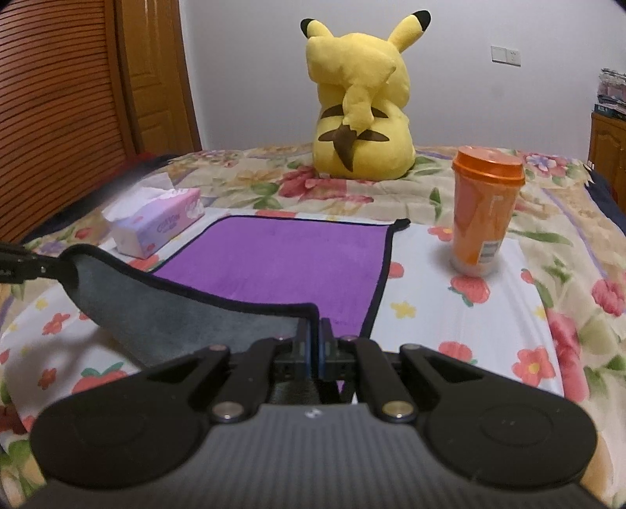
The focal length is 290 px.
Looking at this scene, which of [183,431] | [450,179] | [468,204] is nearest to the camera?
[183,431]

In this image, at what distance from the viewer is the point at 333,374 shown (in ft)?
0.300

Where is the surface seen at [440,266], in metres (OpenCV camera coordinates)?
(0.149, 0.012, 0.321)

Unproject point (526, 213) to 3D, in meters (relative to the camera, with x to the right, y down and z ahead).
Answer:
(0.407, -0.082, 0.443)

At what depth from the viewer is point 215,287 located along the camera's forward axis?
31.8cm

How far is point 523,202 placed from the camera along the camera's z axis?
482 millimetres

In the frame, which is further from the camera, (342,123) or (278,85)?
(278,85)

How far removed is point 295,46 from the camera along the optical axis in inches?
52.44

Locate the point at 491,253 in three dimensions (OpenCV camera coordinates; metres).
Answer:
(0.193, -0.003, 0.276)

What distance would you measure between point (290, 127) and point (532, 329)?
1.696m

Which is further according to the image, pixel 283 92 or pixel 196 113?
pixel 196 113

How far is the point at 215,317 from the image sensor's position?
0.555 feet

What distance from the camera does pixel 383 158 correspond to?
1.905ft

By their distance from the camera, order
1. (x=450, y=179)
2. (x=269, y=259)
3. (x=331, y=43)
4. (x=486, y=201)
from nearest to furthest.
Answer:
(x=486, y=201)
(x=269, y=259)
(x=331, y=43)
(x=450, y=179)

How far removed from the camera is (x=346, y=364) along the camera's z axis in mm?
91

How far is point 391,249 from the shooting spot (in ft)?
1.146

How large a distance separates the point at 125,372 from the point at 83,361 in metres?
0.072

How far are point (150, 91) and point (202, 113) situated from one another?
0.456 meters

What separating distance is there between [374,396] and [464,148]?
291 millimetres

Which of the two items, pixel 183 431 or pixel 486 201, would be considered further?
pixel 486 201

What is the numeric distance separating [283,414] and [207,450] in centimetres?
1.9

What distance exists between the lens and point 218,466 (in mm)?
38
